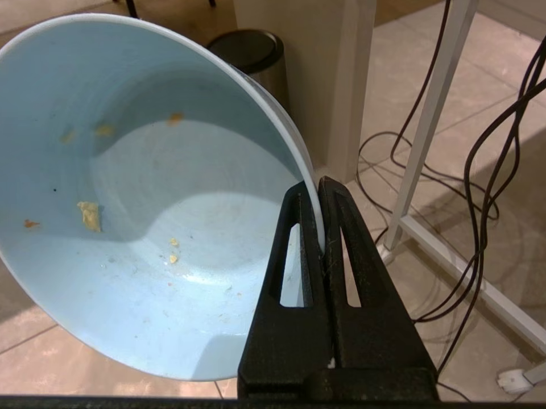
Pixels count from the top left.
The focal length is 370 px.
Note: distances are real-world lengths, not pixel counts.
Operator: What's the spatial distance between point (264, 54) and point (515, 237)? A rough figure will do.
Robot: Roughly 75 centimetres
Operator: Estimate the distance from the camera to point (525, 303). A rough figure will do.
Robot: Roughly 77 centimetres
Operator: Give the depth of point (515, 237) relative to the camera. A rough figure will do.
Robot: Roughly 86 centimetres
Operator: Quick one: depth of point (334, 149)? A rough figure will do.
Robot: Roughly 97 centimetres
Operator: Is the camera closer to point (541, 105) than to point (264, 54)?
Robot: No
